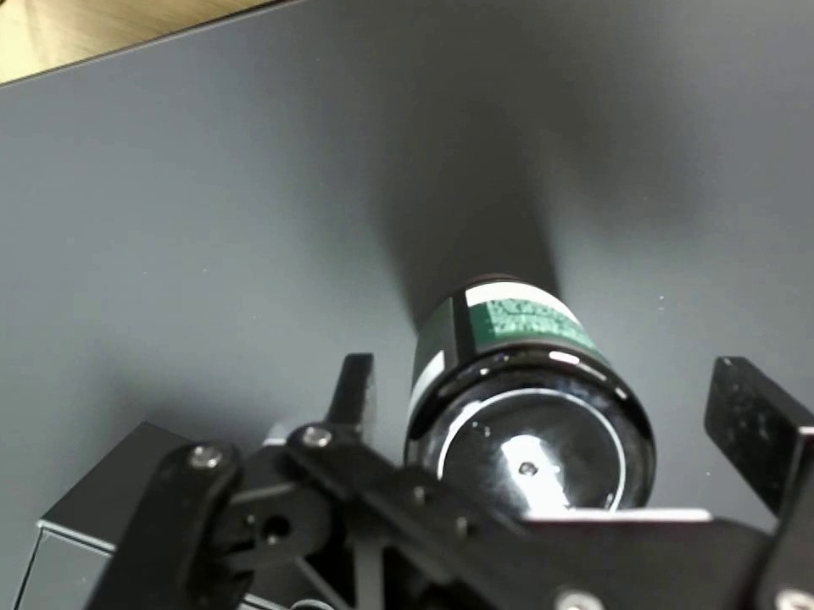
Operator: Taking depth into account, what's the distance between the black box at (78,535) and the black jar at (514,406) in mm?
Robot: About 156 mm.
